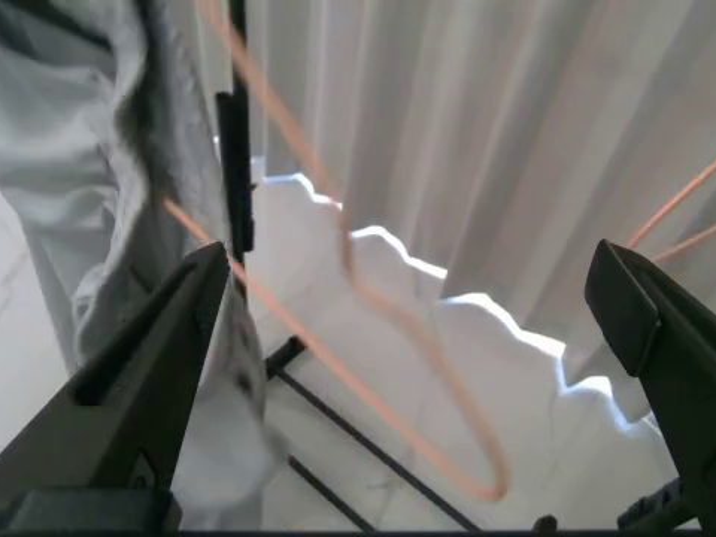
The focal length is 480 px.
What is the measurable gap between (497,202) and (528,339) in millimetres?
428

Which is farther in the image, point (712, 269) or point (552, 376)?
point (552, 376)

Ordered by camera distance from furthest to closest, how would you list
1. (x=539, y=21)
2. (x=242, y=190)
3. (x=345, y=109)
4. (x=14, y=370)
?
(x=345, y=109)
(x=14, y=370)
(x=539, y=21)
(x=242, y=190)

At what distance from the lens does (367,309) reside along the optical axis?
1.412 m

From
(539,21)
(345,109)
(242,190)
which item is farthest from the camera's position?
(345,109)

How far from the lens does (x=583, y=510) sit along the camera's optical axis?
106.6cm

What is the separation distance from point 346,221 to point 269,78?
0.507 meters

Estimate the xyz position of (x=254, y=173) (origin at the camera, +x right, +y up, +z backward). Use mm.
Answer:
(-379, 347, -1776)

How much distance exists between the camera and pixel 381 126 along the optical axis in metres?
1.368

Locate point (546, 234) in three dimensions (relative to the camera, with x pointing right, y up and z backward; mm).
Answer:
(475, 85, -1203)

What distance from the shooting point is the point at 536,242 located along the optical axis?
1237mm

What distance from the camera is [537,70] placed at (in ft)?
3.312

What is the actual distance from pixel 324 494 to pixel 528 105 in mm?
956

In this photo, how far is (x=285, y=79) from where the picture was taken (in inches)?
59.33

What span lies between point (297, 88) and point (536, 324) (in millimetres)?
1020

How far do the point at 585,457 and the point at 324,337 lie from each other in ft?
2.368

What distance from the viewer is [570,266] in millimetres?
1198

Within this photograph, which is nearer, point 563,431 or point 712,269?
point 712,269

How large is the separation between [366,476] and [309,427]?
0.172 m

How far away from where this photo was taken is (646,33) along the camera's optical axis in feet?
2.793

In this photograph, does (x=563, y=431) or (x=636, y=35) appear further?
(x=563, y=431)

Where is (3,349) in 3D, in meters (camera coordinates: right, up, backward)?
(-0.859, -0.197, -1.182)

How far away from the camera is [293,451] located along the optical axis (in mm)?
1093
